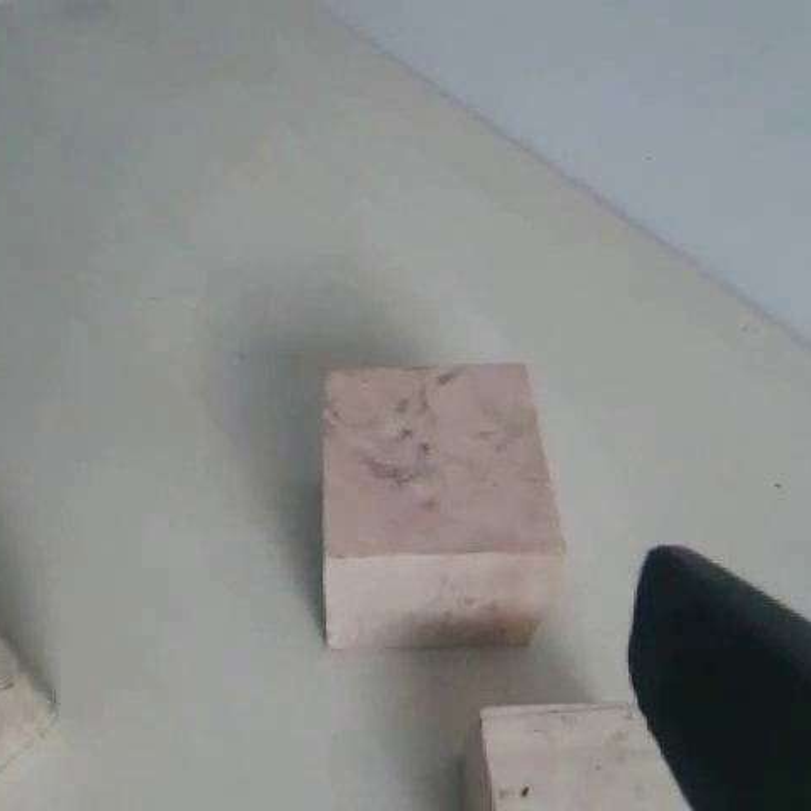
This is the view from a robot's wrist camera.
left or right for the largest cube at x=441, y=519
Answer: right
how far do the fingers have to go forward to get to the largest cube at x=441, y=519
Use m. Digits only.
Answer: 0.133
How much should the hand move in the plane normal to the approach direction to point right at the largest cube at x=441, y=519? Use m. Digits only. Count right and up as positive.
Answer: [0.047, -0.066]
